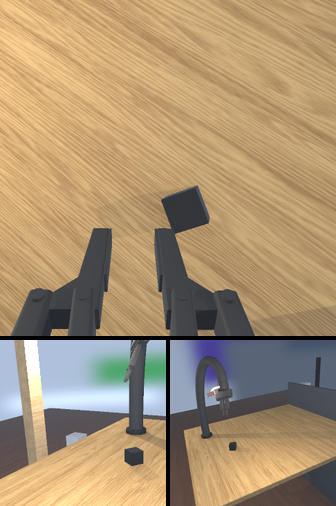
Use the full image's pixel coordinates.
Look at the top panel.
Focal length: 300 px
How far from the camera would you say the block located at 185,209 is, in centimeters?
34.9 centimeters.
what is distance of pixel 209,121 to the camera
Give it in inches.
15.2 inches.
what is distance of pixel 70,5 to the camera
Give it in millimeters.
412 millimeters.
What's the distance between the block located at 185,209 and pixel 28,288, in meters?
0.274 meters.
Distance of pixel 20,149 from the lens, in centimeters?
42.7 centimeters.
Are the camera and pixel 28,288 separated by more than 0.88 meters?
No.
